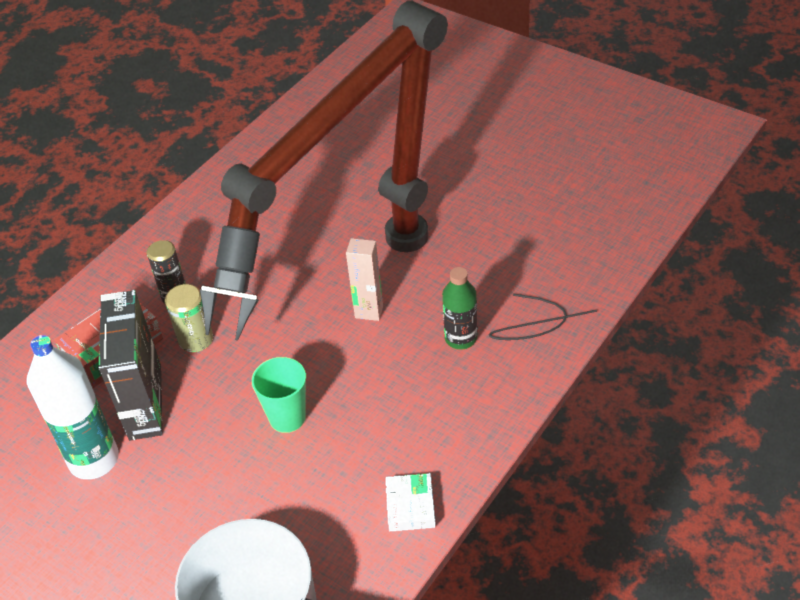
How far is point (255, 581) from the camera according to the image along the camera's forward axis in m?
1.814

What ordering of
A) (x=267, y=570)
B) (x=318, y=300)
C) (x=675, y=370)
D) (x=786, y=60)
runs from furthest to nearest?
(x=786, y=60) > (x=675, y=370) > (x=318, y=300) > (x=267, y=570)

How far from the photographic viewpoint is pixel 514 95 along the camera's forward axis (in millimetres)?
2585

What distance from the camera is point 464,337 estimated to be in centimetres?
208.1

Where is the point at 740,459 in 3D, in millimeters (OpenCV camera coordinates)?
(856, 401, 2905)

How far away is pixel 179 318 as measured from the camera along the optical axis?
2067mm

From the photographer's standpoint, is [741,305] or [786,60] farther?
[786,60]

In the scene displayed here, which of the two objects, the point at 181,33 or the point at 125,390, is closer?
the point at 125,390

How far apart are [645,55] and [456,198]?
1.923 m

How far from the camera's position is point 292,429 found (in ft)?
6.566

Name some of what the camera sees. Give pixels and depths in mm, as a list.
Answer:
- bottle (71, 410): 1831 mm
- cup (281, 385): 2014 mm

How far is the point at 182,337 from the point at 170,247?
0.171 meters

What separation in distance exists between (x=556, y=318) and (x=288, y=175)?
684 millimetres

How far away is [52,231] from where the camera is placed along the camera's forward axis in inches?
142.52

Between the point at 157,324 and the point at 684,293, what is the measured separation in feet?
5.596

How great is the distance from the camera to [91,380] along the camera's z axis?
6.838ft

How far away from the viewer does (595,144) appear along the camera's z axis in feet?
8.064

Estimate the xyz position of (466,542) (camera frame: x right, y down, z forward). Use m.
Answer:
(0.161, 0.587, 2.796)
